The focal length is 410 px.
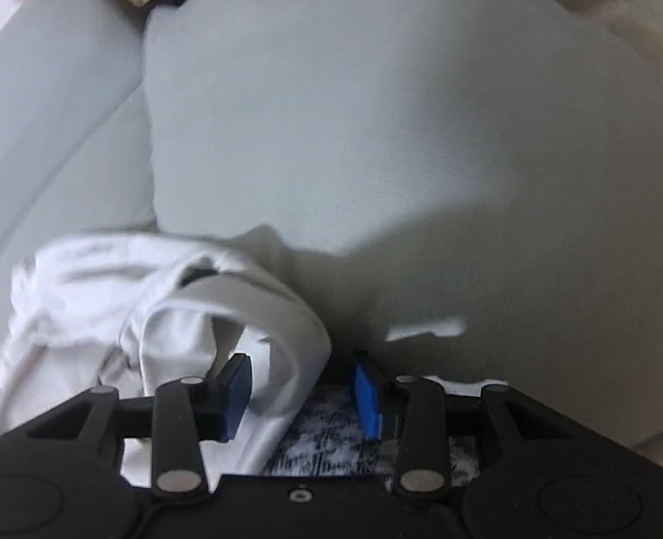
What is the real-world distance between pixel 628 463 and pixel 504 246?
0.324 ft

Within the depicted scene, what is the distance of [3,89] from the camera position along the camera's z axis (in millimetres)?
465

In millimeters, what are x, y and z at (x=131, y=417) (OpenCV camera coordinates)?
(-45, 34, 83)

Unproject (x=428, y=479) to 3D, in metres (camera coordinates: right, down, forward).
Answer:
(0.016, 0.034, 0.061)

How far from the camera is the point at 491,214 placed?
149 millimetres

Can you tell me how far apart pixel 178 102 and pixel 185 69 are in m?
0.04

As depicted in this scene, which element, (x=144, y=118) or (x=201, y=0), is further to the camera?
(x=144, y=118)

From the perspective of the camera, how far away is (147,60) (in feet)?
1.55

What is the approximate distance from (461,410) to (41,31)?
693mm

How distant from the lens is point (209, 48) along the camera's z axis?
12.29 inches

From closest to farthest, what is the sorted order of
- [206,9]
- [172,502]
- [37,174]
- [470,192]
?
1. [172,502]
2. [470,192]
3. [206,9]
4. [37,174]

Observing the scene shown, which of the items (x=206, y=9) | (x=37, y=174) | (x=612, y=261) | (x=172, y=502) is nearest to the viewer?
(x=172, y=502)

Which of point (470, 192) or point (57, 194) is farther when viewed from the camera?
point (57, 194)

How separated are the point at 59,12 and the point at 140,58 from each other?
159 millimetres

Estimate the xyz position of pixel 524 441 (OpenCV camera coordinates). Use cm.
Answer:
(3.7, 3.2, 6.9)

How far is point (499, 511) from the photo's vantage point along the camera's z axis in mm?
51

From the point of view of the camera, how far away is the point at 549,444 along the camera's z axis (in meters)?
0.07

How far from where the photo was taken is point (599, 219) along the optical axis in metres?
0.13

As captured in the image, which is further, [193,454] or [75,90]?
[75,90]

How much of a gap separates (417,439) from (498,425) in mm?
18

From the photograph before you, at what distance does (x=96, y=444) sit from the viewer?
65 millimetres

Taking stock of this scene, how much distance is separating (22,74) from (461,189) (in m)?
0.66

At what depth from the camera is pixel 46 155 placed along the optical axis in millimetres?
542
